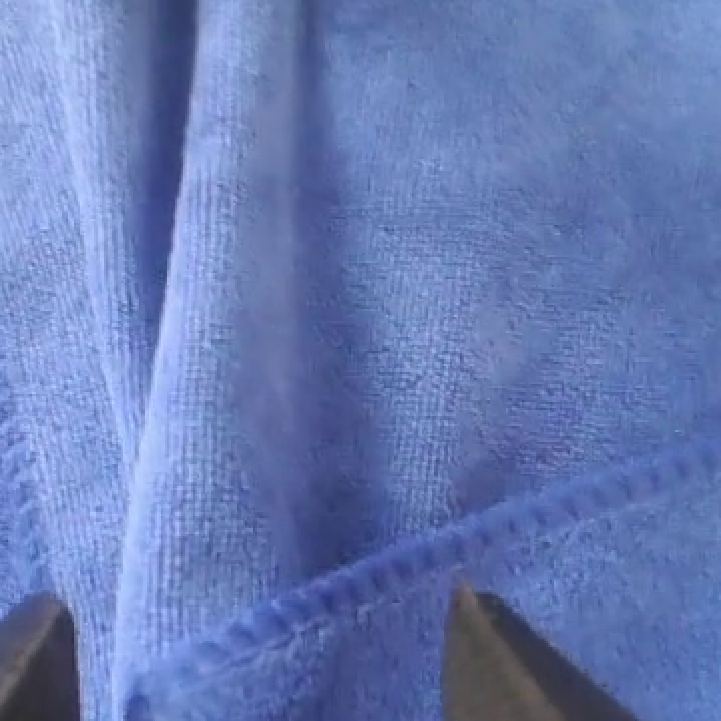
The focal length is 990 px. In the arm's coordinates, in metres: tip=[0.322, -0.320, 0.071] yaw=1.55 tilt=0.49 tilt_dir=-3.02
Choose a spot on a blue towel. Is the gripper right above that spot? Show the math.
Blue towel: at (571, 246)
Going straight down, the gripper lands at: (272, 631)
Gap right in the image ~ 0.050 m
Gap up in the image ~ 0.064 m
Image right, in the arm's axes = (cos(yaw), sin(yaw)) = (cos(1.55), sin(1.55)) = (0.021, 1.000)
Image up, in the arm's axes = (-sin(yaw), cos(yaw)) = (-1.000, 0.021)
Move = gap right * image right + gap up * image up = 0.050 * (0.021, 1.000) + 0.064 * (-1.000, 0.021) = (-0.063, 0.051) m
Goal = tip + move = (0.322, -0.320) + (-0.063, 0.051) = (0.259, -0.269) m
Length of the move = sqrt((-0.063)**2 + 0.051**2) = 0.081 m
Lined up (within 0.02 m)? 0.081 >= 0.02, so no
